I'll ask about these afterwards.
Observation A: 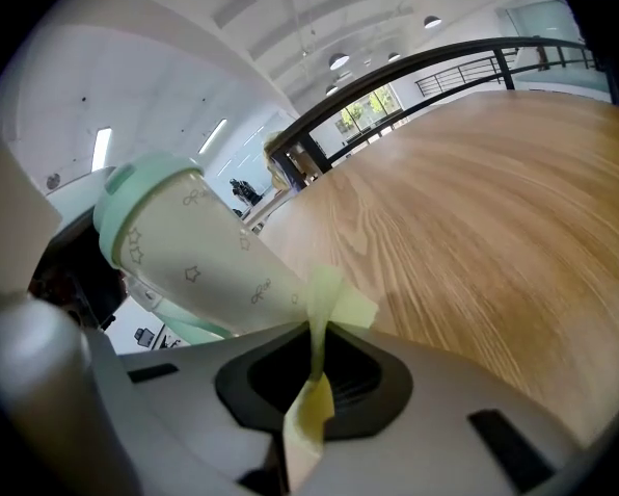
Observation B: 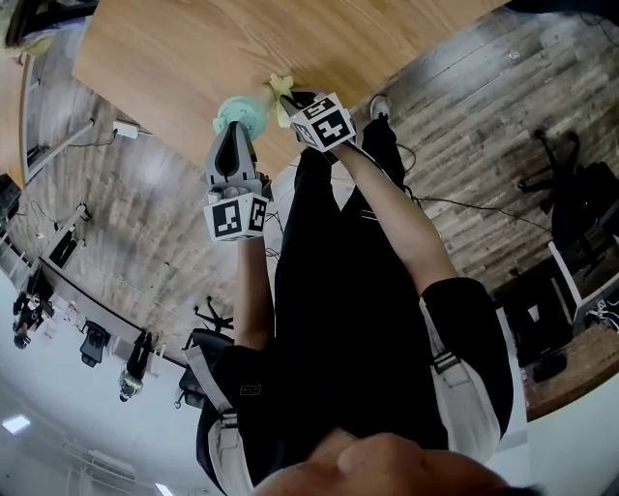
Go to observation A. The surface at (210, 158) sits 4.07 meters from the camera.
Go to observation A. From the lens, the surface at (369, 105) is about 4.03 meters away.
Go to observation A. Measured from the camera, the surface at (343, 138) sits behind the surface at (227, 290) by 4.83 meters.
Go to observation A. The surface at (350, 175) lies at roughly 0.40 meters from the camera.
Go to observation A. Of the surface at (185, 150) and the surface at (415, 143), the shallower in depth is the surface at (415, 143).
